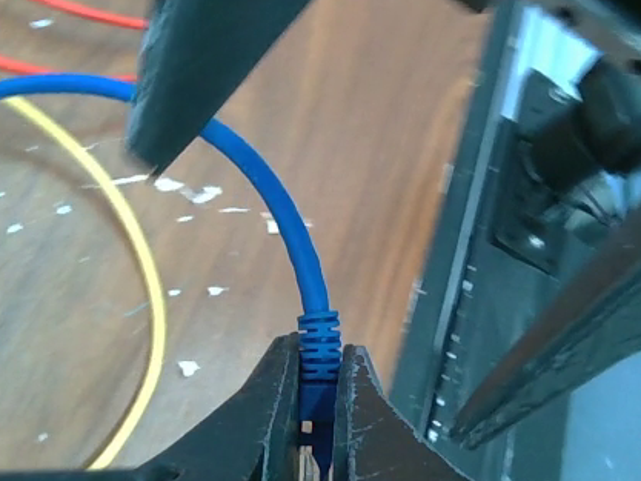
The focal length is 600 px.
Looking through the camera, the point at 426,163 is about 46 centimetres away.
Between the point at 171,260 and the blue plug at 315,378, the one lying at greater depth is the point at 171,260.
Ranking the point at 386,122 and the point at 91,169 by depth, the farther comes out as the point at 386,122.
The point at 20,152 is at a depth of 33 centimetres.
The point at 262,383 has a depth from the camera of 11 centimetres.
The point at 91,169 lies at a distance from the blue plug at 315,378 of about 25 centimetres.
